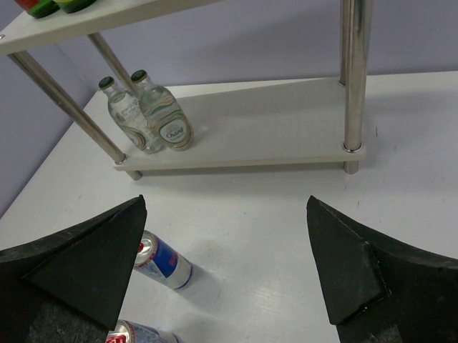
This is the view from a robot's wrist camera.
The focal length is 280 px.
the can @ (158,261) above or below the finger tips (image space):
Below
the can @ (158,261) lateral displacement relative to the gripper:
Left: 100 mm
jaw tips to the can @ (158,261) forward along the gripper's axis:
67 mm
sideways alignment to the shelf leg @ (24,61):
Left: 305 mm
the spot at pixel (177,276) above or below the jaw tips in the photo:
Below
